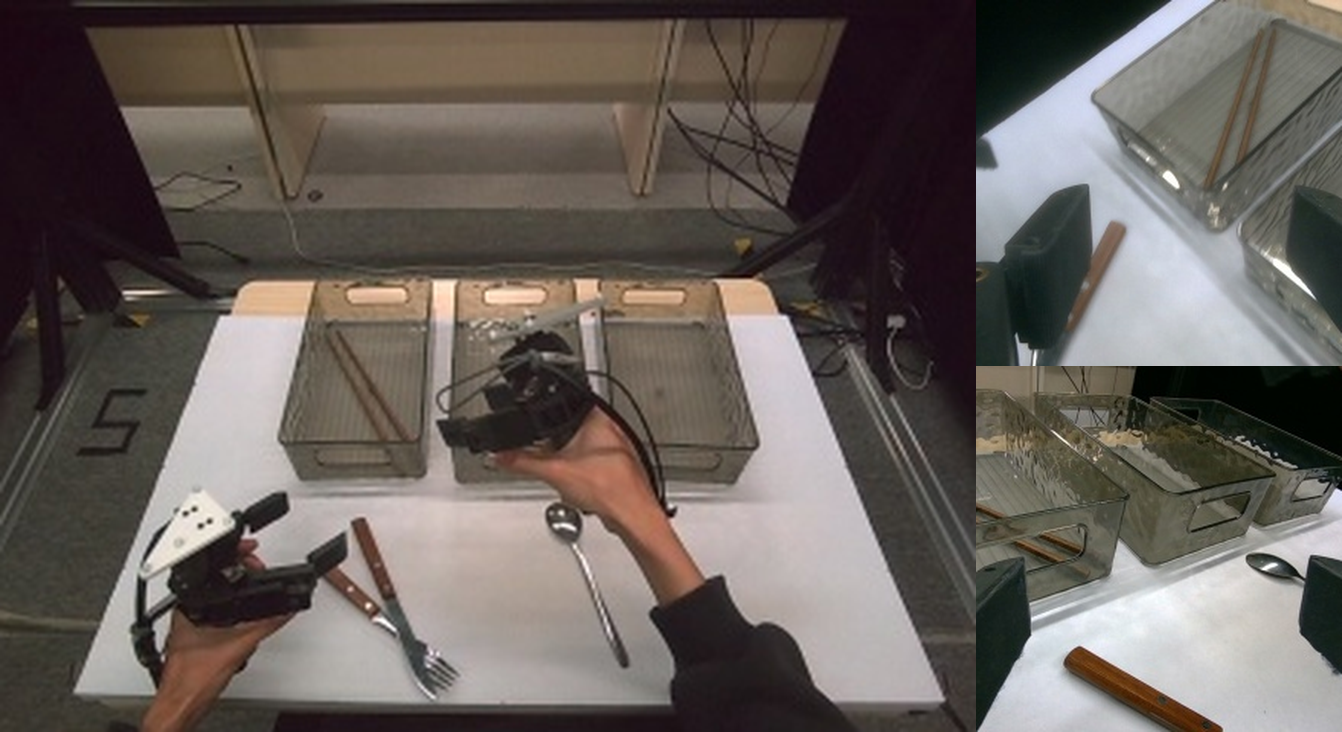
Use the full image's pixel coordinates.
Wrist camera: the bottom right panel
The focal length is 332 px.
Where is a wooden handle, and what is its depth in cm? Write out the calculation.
Position in the image: (1140, 691)
Edges: (1135, 709), (1148, 686)
Size in the image = sqrt((1148 - 1135)^2 + (709 - 686)^2) = 26 px
Physical size ≈ 1.5 cm
Depth = focal length * physical size / size in the image = 332 * 1.5 / 26 = 19.2 cm
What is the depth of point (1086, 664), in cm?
19.7
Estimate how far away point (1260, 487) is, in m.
0.33
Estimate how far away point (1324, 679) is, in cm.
23.7
